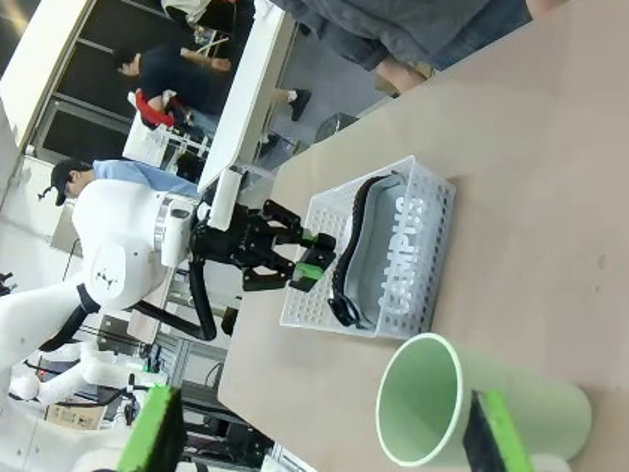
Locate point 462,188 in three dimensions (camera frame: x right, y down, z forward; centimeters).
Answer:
(19.5, -6.2, 69.8)

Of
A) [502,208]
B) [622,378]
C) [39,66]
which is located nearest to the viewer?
[622,378]

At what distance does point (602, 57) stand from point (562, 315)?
26.3 centimetres

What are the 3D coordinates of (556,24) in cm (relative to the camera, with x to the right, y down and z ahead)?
(28.8, -24.8, 56.8)

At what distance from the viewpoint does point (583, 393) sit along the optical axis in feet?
1.32

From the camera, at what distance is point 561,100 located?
0.54m

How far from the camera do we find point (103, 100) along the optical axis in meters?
5.44

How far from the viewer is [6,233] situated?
17.731 feet

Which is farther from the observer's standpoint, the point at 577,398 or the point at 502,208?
the point at 502,208

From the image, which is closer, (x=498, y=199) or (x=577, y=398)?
(x=577, y=398)

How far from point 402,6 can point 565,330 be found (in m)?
0.48

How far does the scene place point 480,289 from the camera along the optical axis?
61.0cm

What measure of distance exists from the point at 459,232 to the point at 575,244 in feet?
0.71

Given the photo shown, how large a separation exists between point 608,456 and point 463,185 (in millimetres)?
409

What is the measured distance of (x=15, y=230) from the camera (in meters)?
5.41

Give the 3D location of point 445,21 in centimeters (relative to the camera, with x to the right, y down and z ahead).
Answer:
(18.8, -30.2, 71.7)

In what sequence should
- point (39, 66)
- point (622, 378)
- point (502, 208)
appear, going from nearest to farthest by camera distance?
1. point (622, 378)
2. point (502, 208)
3. point (39, 66)

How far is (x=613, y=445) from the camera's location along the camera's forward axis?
370 millimetres

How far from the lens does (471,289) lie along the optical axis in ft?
2.07

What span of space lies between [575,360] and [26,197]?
6.02 metres

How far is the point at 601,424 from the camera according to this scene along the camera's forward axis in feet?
1.28

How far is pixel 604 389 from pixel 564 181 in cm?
21.4
